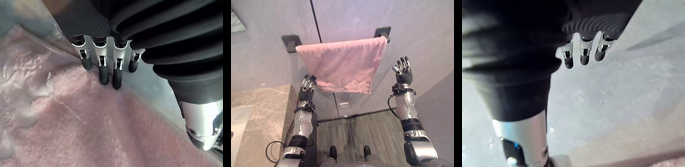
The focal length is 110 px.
What's the spatial distance between point (218, 84) and point (128, 38) in centimetres? No need to be exact. Spell it out.
five centimetres

Quick one: depth of point (124, 34) in centimetres? No need to be exact. Spell it out.
six centimetres

Depth of point (205, 121) from the viewer in centimetres? No need to be exact. Spell it out.
seven centimetres

Distance of point (189, 84) from the lens in centimetres? No need to be exact. Spell it out.
six centimetres

